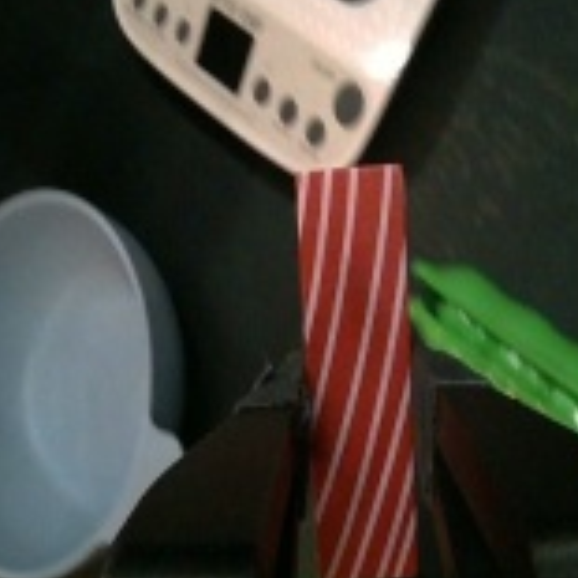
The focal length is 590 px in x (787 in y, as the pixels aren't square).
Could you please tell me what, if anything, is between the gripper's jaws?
A red strip-like object with white diagonal stripes is between the gripper's jaws.

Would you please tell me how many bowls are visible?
There is one bowl visible.

Let me know the depth of pixel (389, 244). In m, please. Round it. Answer in JSON.
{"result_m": 0.13}

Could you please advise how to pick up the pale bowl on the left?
Grip it gently by its rim or the tab on its edge, keeping it level.

